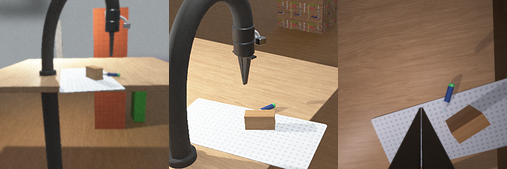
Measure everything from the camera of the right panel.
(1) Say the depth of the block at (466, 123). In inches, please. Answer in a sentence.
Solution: Relative to the camera, the block at (466, 123) sits at a depth of 6.8 in.
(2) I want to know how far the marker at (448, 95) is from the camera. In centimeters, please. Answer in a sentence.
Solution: Looking through the camera, the marker at (448, 95) is about 20.2 cm away.
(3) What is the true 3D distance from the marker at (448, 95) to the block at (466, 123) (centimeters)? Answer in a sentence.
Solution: Measured in 3D, the distance from the marker at (448, 95) to the block at (466, 123) is 8.3 cm.
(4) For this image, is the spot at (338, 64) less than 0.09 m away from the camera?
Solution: No.
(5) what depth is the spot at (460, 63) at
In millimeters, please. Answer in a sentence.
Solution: In this image, the depth of the spot at (460, 63) is roughly 208 mm.
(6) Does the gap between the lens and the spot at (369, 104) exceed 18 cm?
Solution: Yes.
